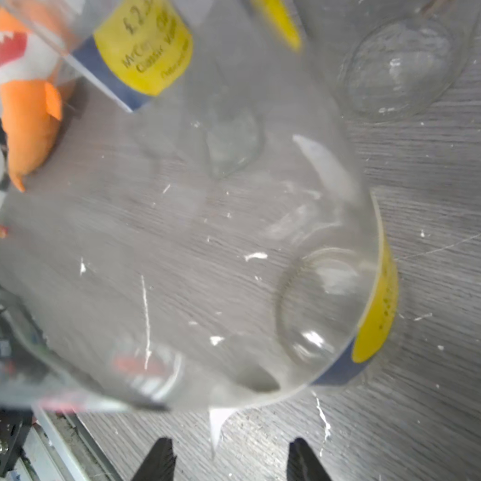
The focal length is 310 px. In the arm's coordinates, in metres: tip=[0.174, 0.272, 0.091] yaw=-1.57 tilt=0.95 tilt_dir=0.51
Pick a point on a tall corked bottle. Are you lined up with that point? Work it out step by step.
Tall corked bottle: at (240, 279)
Going straight down, the gripper lands at: (324, 427)
Error right in the picture: about -0.046 m
Error up in the picture: about 0.079 m
Picture right, in the arm's axes = (cos(yaw), sin(yaw)) = (cos(-1.57), sin(-1.57)) = (0.001, -1.000)
Picture up, in the arm's axes = (-sin(yaw), cos(yaw)) = (1.000, 0.001)
Move = error right * picture right + error up * picture up = -0.046 * (0.001, -1.000) + 0.079 * (1.000, 0.001) = (0.079, 0.046) m
Target = tip + move = (0.174, 0.272) + (0.079, 0.046) = (0.253, 0.318) m
Length of the move = sqrt(0.079^2 + 0.046^2) = 0.091 m
Lined up (within 0.02 m)? 0.091 >= 0.02, so no
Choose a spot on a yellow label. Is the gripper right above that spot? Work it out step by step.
Yellow label: at (142, 38)
Going straight down, the gripper lands at: (324, 427)
Error right in the picture: about -0.029 m
Error up in the picture: about 0.150 m
Picture right, in the arm's axes = (cos(yaw), sin(yaw)) = (cos(-1.57), sin(-1.57)) = (0.001, -1.000)
Picture up, in the arm's axes = (-sin(yaw), cos(yaw)) = (1.000, 0.001)
Move = error right * picture right + error up * picture up = -0.029 * (0.001, -1.000) + 0.150 * (1.000, 0.001) = (0.150, 0.029) m
Target = tip + move = (0.174, 0.272) + (0.150, 0.029) = (0.324, 0.301) m
Length of the move = sqrt(0.150^2 + 0.029^2) = 0.153 m
Lined up (within 0.02 m)? 0.153 >= 0.02, so no
